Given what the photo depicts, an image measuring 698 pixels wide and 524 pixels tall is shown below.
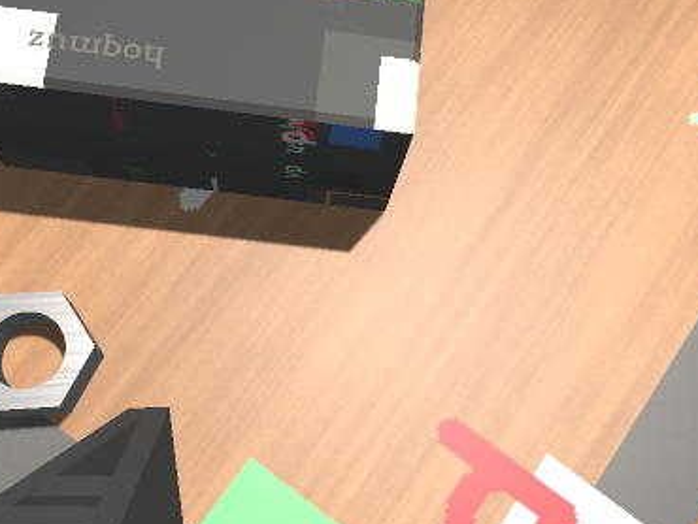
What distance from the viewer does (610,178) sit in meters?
0.123

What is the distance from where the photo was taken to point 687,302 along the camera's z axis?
11.9cm

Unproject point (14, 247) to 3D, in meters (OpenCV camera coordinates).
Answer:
(-0.040, -0.002, 0.114)

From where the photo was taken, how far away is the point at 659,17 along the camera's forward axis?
130 mm

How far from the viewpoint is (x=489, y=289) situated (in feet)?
0.384

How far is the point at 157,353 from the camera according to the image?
11.2 cm

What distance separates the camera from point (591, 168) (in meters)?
0.123

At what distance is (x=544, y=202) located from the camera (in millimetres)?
121

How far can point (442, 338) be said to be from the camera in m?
0.115

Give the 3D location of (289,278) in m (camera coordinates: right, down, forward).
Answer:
(-0.007, 0.002, 0.115)

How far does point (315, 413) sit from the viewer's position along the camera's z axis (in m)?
0.111
